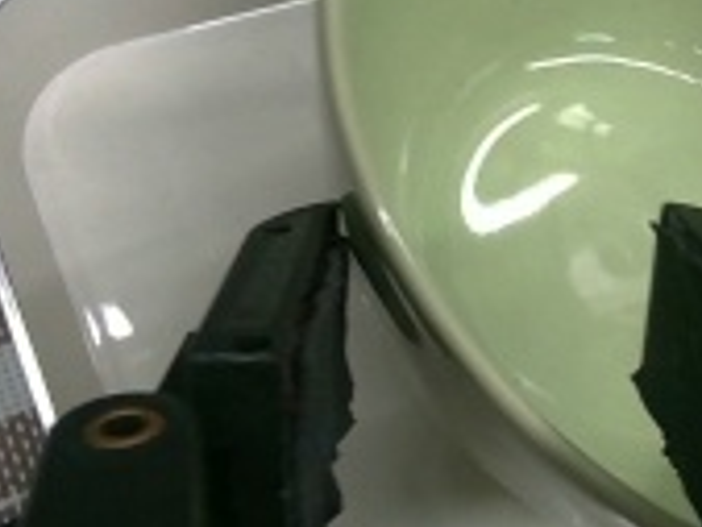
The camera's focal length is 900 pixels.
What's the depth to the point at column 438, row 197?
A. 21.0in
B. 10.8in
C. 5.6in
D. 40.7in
C.
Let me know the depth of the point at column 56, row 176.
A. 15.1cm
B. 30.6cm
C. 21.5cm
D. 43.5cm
A.
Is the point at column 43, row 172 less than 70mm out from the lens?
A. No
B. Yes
A.
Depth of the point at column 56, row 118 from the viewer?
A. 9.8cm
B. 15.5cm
B.
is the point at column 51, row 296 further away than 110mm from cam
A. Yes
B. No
A.
